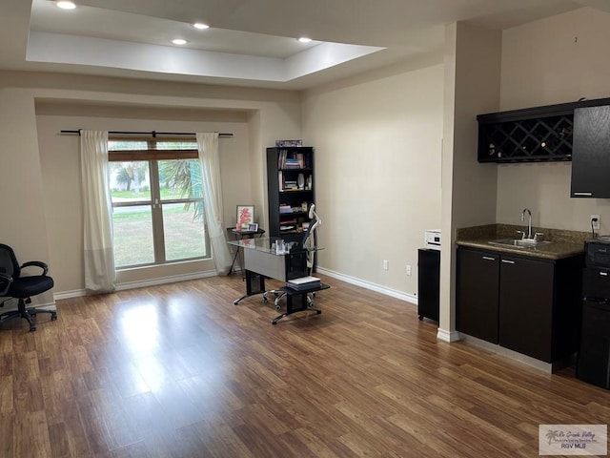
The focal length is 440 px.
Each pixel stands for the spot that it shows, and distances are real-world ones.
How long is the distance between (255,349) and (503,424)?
2.08m

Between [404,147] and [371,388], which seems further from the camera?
[404,147]

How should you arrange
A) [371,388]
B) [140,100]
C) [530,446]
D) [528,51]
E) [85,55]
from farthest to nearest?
[140,100] → [85,55] → [528,51] → [371,388] → [530,446]

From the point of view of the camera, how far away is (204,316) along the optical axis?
491 centimetres

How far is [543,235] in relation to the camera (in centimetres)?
381

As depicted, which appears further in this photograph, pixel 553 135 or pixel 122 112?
pixel 122 112

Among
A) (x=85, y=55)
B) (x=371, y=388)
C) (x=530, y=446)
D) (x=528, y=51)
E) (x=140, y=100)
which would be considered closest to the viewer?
(x=530, y=446)

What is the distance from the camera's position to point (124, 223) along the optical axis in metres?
6.18

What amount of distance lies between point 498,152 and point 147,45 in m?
3.94

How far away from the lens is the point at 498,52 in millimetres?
3961

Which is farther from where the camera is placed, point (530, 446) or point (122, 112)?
point (122, 112)

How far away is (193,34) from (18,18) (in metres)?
1.81

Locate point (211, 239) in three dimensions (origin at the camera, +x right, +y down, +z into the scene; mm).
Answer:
(-1412, 165, 6672)

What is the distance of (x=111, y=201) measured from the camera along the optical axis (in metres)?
5.89

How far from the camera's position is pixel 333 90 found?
614 cm

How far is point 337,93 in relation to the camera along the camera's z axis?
6.07 meters

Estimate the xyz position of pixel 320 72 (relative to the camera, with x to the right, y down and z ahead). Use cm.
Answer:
(19, -193, 549)

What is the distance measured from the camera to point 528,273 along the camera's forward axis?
11.0ft

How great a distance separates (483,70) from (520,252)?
5.43 ft

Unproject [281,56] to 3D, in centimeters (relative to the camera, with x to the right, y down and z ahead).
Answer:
(-31, -226, 584)

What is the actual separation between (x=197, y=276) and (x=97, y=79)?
2.98m

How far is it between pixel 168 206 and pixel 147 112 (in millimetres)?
1342

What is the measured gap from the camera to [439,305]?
416cm
